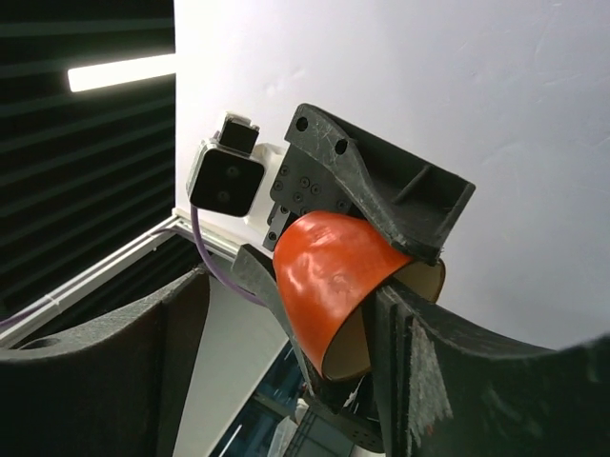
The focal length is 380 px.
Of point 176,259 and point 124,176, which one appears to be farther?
point 176,259

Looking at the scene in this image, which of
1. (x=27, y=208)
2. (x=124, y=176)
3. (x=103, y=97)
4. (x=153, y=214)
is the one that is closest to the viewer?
(x=27, y=208)

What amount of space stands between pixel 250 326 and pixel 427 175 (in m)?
3.03

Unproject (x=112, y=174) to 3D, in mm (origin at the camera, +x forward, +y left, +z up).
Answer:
(2339, 1210, 360)

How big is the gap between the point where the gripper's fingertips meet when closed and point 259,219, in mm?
119

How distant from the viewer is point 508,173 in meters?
0.56

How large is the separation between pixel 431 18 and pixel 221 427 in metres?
2.71

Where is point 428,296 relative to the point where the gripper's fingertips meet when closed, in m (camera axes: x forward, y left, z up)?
(0.006, -0.059, -0.010)

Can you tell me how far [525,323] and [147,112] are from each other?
2.43 metres

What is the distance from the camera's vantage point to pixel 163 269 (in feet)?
10.24

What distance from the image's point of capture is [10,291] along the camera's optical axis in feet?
6.43

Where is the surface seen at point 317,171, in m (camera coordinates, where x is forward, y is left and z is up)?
(0.212, -0.007, 0.034)

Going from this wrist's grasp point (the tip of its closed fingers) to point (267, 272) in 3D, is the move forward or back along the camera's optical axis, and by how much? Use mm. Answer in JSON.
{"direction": "forward", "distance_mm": 65}

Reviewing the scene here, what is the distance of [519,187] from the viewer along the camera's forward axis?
1.836 feet

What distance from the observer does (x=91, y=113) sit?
2.02m

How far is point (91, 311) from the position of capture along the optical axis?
2587 mm

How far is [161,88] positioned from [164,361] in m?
2.66

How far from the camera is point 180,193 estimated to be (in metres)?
0.92

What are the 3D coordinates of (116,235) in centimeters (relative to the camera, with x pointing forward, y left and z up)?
(251.1, 127.2, -2.4)

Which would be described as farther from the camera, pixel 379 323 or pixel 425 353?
pixel 379 323

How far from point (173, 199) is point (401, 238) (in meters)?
3.00

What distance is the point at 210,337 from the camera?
2943 millimetres

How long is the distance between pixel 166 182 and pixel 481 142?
8.515 ft

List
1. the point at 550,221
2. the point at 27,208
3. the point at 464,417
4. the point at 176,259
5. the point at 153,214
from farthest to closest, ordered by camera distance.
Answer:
the point at 176,259
the point at 153,214
the point at 27,208
the point at 550,221
the point at 464,417

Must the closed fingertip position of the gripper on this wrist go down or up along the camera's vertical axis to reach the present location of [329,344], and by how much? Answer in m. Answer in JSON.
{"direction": "down", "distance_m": 0.021}

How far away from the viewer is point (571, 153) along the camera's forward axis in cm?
50.8
